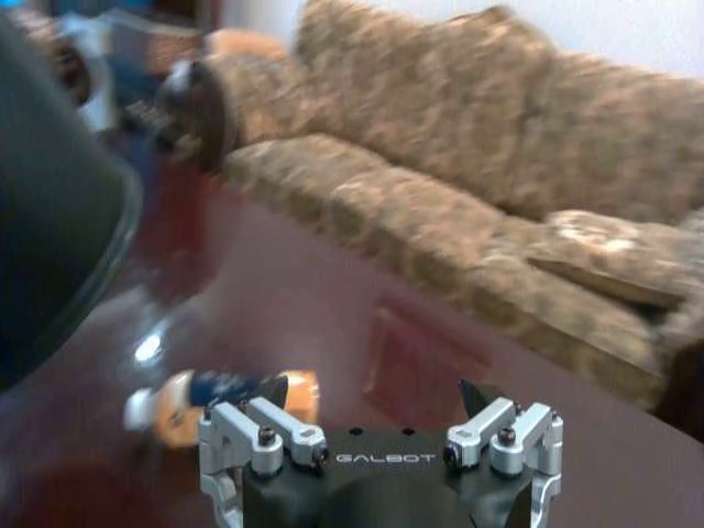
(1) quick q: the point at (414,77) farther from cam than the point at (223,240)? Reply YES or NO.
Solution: YES
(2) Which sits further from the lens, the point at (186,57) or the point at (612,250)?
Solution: the point at (186,57)
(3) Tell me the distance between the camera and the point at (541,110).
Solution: about 1507 millimetres
